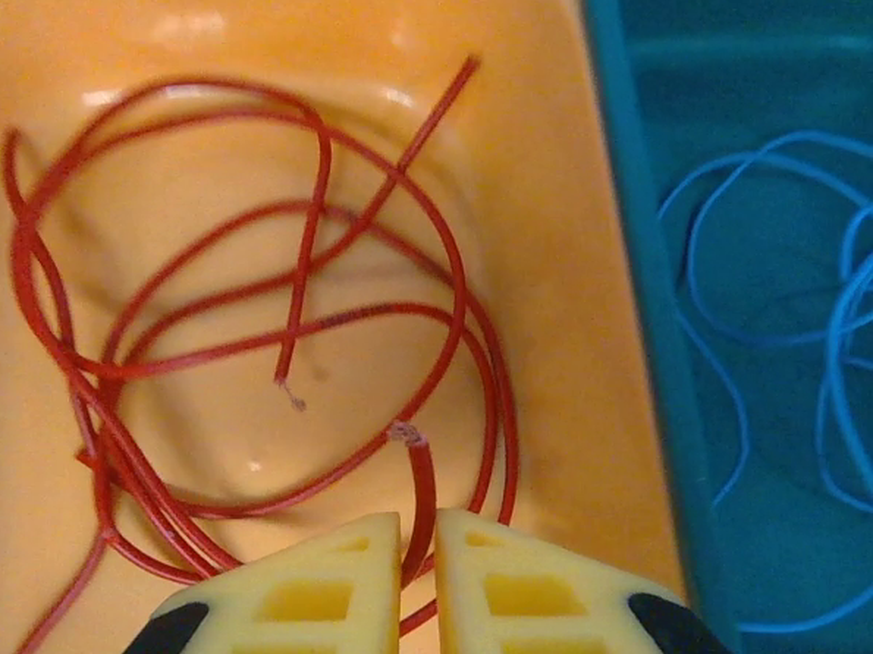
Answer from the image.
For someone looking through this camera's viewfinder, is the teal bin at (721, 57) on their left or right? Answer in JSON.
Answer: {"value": "right"}
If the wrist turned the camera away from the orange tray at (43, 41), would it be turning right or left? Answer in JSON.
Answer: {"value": "right"}
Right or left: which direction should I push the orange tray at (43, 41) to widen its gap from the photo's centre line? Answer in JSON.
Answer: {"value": "left"}
